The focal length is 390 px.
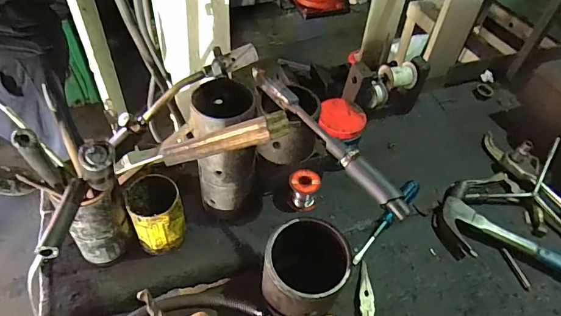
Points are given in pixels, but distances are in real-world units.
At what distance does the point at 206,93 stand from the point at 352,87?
28.4 cm

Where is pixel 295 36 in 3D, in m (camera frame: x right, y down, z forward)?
(0.077, -0.627, 2.027)

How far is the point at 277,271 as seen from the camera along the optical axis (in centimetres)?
47.7

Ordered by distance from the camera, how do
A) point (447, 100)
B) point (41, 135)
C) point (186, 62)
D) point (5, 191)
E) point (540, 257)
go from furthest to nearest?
1. point (41, 135)
2. point (447, 100)
3. point (186, 62)
4. point (540, 257)
5. point (5, 191)

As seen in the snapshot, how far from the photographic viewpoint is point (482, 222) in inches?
25.52

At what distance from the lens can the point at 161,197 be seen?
62.6 cm

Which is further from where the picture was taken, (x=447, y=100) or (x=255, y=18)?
(x=255, y=18)

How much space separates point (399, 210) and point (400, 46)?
1.030 m

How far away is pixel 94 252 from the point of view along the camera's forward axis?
0.556 meters

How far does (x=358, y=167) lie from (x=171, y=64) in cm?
46.3

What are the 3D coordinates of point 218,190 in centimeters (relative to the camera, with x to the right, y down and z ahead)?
(-9.6, 5.0, 60.4)

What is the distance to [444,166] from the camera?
74.9cm

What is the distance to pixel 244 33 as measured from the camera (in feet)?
6.799

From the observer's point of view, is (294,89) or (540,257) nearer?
(294,89)

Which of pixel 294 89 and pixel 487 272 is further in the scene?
pixel 487 272

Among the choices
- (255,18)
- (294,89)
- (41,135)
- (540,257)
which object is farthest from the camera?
(255,18)

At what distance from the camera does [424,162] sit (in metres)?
0.751

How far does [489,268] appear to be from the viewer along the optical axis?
62.4cm

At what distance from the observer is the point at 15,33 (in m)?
0.901

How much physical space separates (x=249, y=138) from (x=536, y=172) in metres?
0.630

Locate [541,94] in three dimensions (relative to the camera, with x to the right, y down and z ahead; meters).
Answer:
(0.502, -0.122, 0.753)

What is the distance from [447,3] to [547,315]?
62.6 cm

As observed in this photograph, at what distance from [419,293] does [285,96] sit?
1.199 ft
